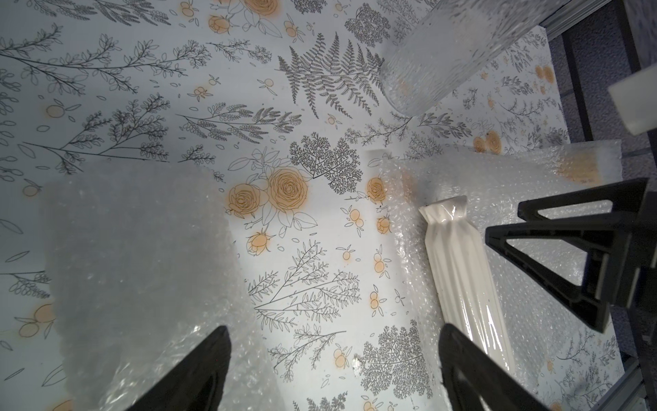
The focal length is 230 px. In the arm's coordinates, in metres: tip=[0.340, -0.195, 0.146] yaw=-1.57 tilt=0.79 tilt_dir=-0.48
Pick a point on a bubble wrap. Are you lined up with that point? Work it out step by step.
Bubble wrap: at (142, 269)
Going straight down, the gripper lands at: (271, 293)
Offset right in the picture: about -0.079 m
Offset up in the picture: about 0.024 m
Picture right, in the arm's axes = (cos(yaw), sin(yaw)) = (cos(-1.57), sin(-1.57)) = (0.001, -1.000)
Picture up, in the arm's axes = (-sin(yaw), cos(yaw)) = (1.000, 0.001)
Move = offset right * picture right + offset up * picture up = -0.079 * (0.001, -1.000) + 0.024 * (1.000, 0.001) = (0.024, 0.079) m
Target = tip + move = (0.340, -0.195) + (0.024, 0.079) = (0.364, -0.116) m
Length of the move = sqrt(0.024^2 + 0.079^2) = 0.083 m
Lined up (within 0.02 m)? 0.083 >= 0.02, so no
